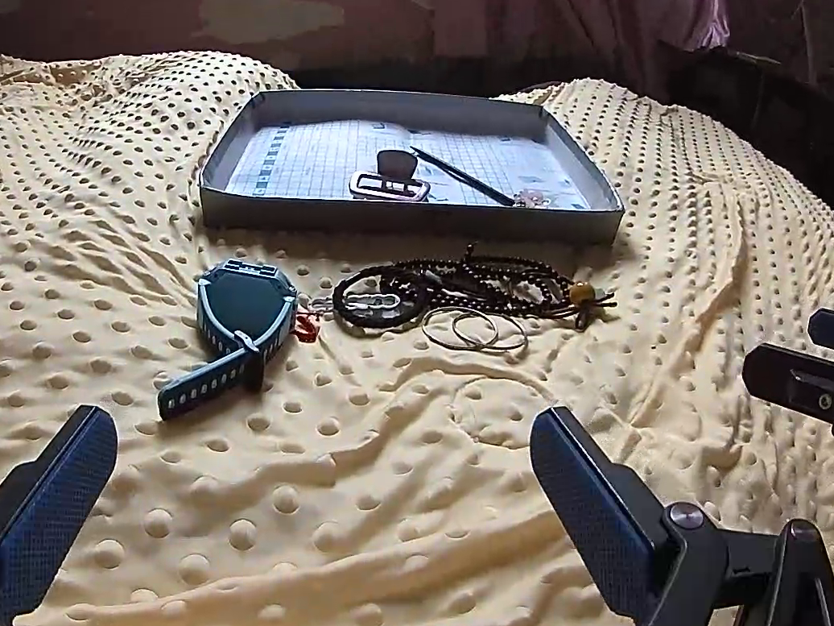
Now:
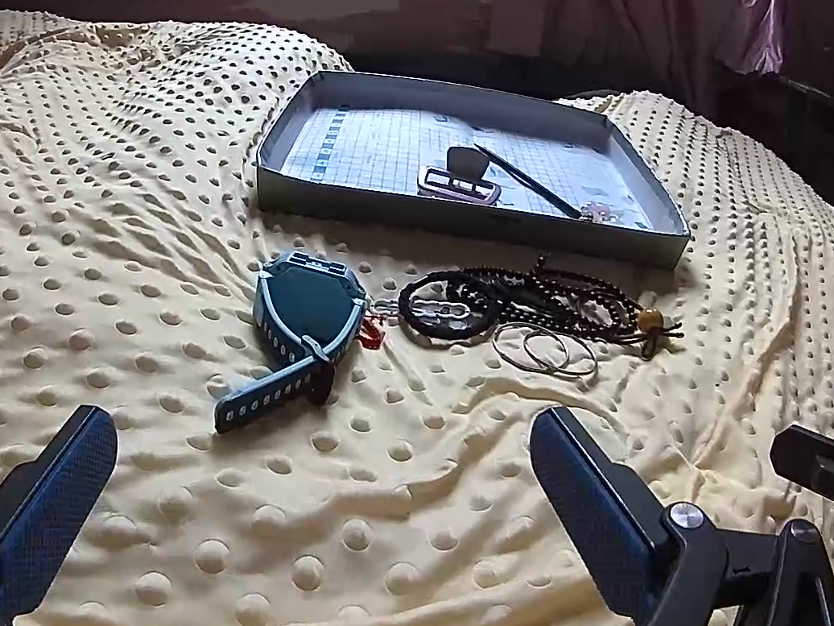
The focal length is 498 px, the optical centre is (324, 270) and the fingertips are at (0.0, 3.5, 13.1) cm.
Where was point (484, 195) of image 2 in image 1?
[414, 193]
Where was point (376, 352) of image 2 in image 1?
[311, 345]
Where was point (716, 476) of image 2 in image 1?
[652, 433]
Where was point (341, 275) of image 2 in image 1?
[272, 277]
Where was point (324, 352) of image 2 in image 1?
[255, 344]
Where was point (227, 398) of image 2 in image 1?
[166, 388]
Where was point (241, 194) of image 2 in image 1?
[187, 214]
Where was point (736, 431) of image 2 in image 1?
[673, 389]
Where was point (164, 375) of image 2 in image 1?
[116, 375]
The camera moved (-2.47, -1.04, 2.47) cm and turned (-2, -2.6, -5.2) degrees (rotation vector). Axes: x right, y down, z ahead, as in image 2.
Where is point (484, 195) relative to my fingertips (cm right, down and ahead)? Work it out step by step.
Same point in image 1: (414, 193)
Lens distortion: too large to triangulate
Depth by eye ~ 34.2 cm
Right of the camera ~ 11.5 cm
Down from the camera ~ -5.4 cm
From the fingertips = (right, down, depth) - fingertips = (11.5, -5.4, 34.2) - (0.0, 3.5, 13.1) = (11.5, -8.9, 21.1) cm
Would the fingertips close on that exact spot? no
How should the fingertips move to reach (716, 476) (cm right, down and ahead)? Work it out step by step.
Same point in image 1: (652, 433)
Lens distortion: too large to triangulate
Depth by eye ~ 16.3 cm
Right of the camera ~ 18.4 cm
Down from the camera ~ 9.6 cm
From the fingertips = (right, down, depth) - fingertips = (18.4, 9.6, 16.3) - (0.0, 3.5, 13.1) = (18.4, 6.1, 3.2) cm
Would the fingertips close on that exact spot? no
